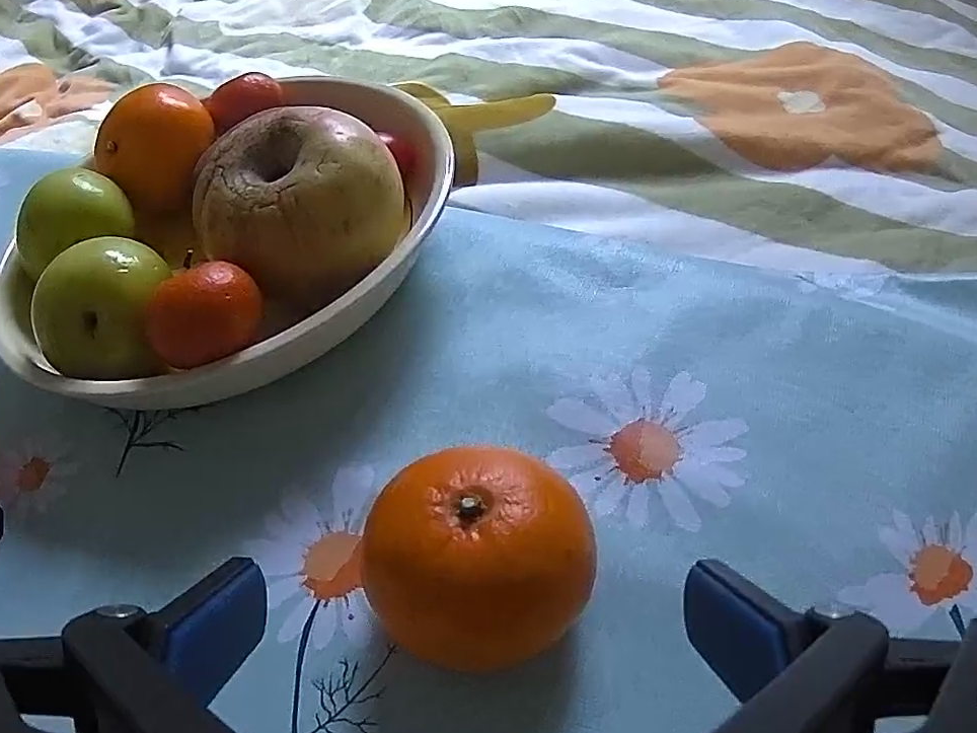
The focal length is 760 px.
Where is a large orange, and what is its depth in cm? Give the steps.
Location: (478, 542)
Edges: (361, 559), (596, 559)
Size in the image = 596 - 361 = 235 px
Physical size ≈ 5.6 cm
Depth = focal length · physical size / size in the image = 760 · 5.6 / 235 = 18.1 cm
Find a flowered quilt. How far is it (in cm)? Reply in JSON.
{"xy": [732, 98], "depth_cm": 67.2}
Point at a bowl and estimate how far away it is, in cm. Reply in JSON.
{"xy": [287, 350], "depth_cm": 22.7}
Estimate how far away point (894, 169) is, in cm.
58.5
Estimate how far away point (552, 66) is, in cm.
75.3
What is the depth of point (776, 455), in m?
0.22
